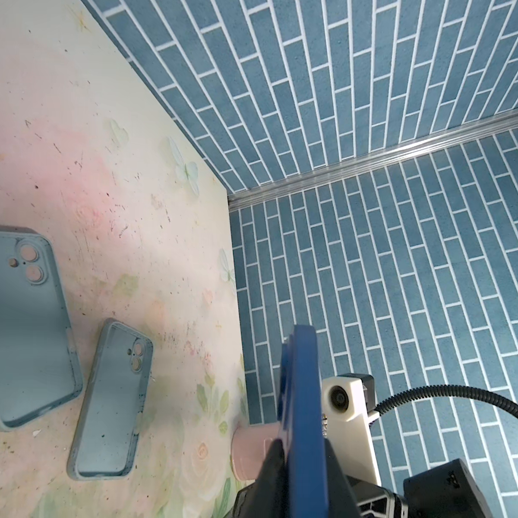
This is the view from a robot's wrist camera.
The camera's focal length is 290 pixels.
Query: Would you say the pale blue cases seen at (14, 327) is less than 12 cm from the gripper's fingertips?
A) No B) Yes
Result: A
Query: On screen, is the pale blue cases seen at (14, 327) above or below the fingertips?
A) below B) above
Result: B
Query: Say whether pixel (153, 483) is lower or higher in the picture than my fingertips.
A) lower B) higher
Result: A
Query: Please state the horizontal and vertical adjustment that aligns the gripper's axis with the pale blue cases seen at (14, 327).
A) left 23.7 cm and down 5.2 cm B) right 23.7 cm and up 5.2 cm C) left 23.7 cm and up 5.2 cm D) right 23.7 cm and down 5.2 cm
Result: A
